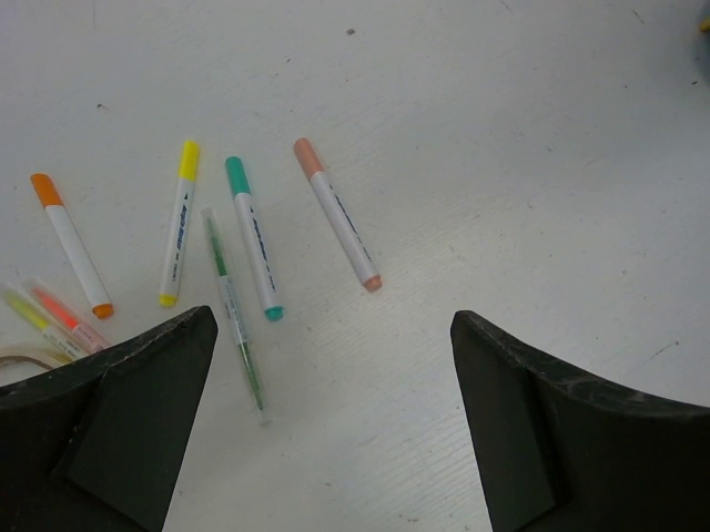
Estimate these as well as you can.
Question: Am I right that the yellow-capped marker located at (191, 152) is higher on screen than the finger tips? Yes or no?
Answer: Yes.

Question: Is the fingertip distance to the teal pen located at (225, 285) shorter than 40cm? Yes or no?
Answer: yes

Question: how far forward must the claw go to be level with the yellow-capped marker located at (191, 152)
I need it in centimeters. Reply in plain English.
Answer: For the fingertips to be even with the yellow-capped marker located at (191, 152), the arm must advance 18.9cm.

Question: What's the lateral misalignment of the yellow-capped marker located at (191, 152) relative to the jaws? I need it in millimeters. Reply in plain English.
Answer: Measured left/right from the fingertips, the yellow-capped marker located at (191, 152) sits 111mm left.

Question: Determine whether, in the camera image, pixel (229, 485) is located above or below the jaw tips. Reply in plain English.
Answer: Pixel (229, 485) appears below the jaw tips in the camera image.

